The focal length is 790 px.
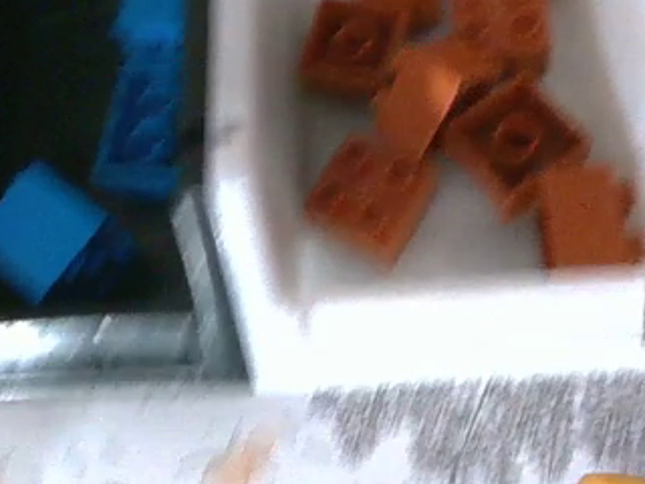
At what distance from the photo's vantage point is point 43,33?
325 millimetres

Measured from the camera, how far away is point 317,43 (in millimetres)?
274

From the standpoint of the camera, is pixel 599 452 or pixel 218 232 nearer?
pixel 218 232

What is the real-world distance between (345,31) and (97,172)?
0.325 ft

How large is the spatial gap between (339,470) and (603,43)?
156mm

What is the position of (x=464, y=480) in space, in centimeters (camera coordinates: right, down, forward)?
(4.1, 7.0, 23.9)

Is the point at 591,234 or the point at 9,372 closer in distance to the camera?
the point at 591,234

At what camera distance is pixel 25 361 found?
241 mm

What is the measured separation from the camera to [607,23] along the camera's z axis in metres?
0.24

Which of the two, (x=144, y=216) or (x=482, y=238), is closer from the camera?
(x=482, y=238)

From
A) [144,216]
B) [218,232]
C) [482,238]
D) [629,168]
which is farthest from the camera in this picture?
[144,216]

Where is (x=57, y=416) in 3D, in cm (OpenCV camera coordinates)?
(-9.3, 6.1, 27.0)

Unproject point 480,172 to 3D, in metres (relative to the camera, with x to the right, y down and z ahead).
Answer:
(0.049, -0.022, 0.249)

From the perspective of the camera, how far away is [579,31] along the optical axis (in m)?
0.27

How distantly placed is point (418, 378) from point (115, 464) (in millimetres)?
104

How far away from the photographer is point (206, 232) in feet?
0.68

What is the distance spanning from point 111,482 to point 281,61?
0.15 metres

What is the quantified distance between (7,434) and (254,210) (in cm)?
13.8

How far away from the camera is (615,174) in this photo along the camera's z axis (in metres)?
0.23

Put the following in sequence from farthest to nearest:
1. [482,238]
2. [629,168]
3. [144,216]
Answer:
1. [144,216]
2. [482,238]
3. [629,168]

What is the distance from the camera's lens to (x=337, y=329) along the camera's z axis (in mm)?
221

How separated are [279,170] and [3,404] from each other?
0.447 ft

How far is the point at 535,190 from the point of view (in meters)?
0.24
